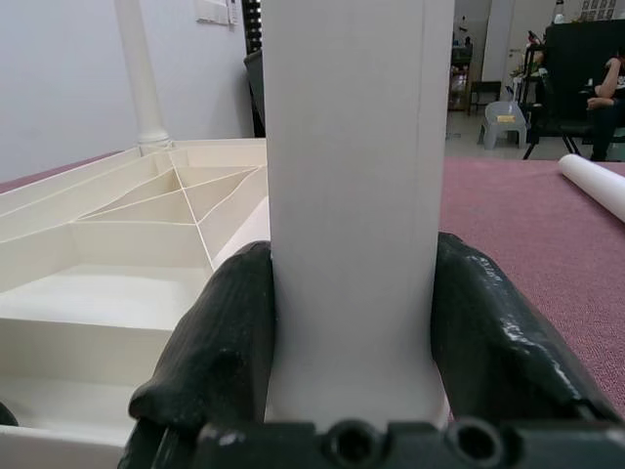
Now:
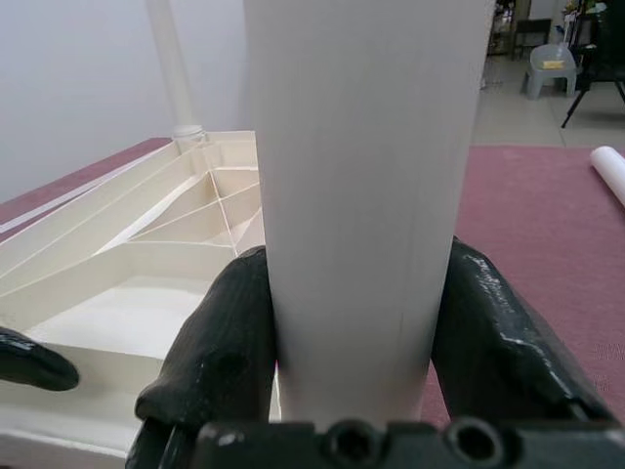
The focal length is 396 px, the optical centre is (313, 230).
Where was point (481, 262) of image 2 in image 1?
on the gripper
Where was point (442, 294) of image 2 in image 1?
on the gripper
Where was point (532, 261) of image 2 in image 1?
[518, 243]
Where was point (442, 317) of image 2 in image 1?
on the gripper
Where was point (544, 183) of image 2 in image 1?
[517, 186]
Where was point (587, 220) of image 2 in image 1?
[565, 212]
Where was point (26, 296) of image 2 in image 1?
out of view
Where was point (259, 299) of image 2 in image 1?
on the gripper
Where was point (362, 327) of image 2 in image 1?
moved
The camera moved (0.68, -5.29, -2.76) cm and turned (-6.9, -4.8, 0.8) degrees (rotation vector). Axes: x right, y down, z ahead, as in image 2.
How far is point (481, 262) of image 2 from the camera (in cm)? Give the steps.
Match in image 1: it moves with the camera, so can't triangulate
Estimated depth: about 7.4 cm
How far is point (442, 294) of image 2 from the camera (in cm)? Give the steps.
Match in image 1: it moves with the camera, so can't triangulate
Estimated depth: about 7.4 cm
